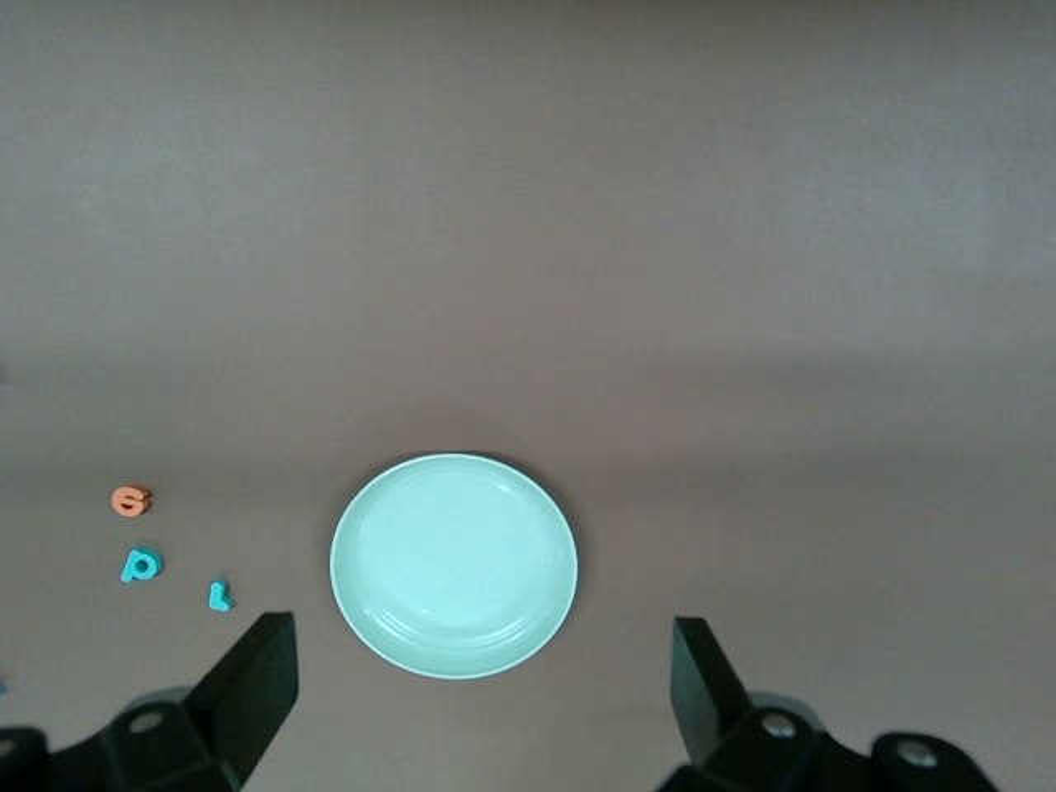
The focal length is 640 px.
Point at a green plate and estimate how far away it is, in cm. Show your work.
Location: (454, 565)
Edges: (330, 566), (578, 566)
Size in pixels = 578 - 330 = 248 px
Real size ≈ 19.8 cm
Distance = focal length * real size / size in pixels = 640 * 19.8 / 248 = 51.1 cm
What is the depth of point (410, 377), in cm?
50.0
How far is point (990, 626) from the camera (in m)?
0.556
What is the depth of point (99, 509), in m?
0.520
